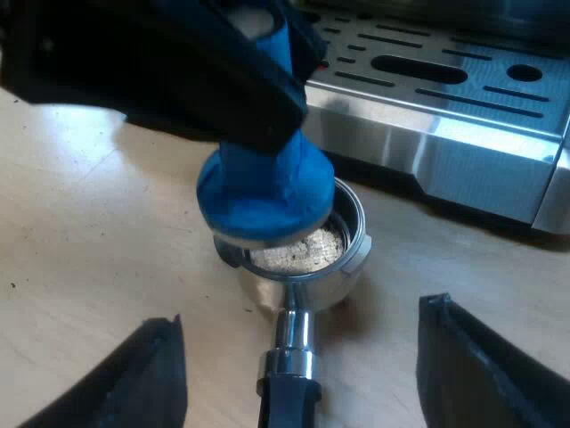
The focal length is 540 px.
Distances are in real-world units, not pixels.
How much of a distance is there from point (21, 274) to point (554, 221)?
0.281 meters

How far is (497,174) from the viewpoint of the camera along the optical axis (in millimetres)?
275

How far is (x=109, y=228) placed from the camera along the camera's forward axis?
0.321m

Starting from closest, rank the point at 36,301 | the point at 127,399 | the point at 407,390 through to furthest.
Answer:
the point at 127,399 < the point at 407,390 < the point at 36,301

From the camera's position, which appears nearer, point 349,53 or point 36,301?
point 36,301

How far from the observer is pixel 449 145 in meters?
0.280

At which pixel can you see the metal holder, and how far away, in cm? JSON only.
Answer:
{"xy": [303, 259], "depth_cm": 22.1}

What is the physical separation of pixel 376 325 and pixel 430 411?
152 millimetres

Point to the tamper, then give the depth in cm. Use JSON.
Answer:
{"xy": [264, 193], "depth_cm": 18.4}

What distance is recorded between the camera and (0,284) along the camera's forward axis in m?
0.296

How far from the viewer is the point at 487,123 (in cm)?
27.7

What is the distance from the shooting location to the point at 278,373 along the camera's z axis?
7.63 inches

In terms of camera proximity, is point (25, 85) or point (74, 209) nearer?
point (25, 85)

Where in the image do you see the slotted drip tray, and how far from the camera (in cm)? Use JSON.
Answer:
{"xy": [445, 97], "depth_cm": 29.4}

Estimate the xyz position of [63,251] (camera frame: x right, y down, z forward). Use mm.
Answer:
(-130, 15, 311)

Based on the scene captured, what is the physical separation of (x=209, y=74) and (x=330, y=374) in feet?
0.508

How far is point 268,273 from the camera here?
0.203 meters

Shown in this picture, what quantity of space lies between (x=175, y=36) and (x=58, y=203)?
23.8cm

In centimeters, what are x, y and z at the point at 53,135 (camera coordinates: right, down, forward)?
(-17.0, -6.3, 39.0)

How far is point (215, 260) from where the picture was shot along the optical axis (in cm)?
29.9
